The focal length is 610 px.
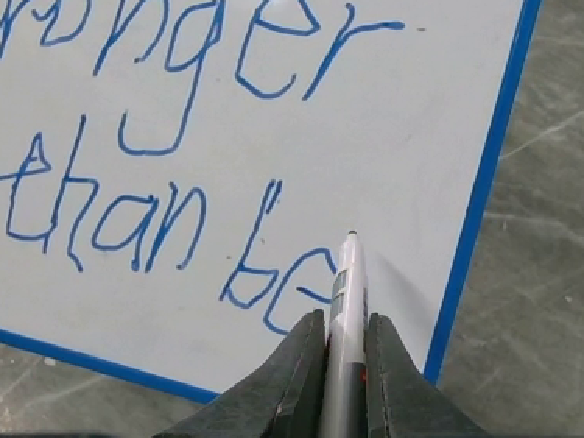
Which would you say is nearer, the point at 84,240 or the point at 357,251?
the point at 357,251

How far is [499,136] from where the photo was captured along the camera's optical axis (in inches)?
8.41

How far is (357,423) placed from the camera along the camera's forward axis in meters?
0.11

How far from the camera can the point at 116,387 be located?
0.44 metres

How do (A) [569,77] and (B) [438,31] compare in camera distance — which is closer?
(B) [438,31]

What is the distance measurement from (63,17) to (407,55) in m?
0.13

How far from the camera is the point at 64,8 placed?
0.25 meters

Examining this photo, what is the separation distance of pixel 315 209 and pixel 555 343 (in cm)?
30.1

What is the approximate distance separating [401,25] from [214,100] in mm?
74

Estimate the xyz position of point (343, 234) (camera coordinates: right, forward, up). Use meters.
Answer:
(0.019, 0.226, -0.006)

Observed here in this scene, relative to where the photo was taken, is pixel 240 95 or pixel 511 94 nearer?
pixel 511 94

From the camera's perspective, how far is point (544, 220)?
0.48m

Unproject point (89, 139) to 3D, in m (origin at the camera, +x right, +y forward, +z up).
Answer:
(-0.077, 0.249, 0.030)

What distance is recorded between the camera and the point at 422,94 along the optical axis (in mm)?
218

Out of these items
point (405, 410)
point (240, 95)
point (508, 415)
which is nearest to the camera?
point (405, 410)

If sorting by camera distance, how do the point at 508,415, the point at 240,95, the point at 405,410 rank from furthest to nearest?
1. the point at 508,415
2. the point at 240,95
3. the point at 405,410

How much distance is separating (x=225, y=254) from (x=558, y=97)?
42.1cm

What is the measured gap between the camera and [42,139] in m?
0.25

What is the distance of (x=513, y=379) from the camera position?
1.411ft

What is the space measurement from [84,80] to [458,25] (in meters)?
0.14

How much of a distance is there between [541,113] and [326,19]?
0.37 meters

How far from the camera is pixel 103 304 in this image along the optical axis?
0.25m

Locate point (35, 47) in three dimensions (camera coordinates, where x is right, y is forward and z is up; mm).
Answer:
(-98, 253, 66)
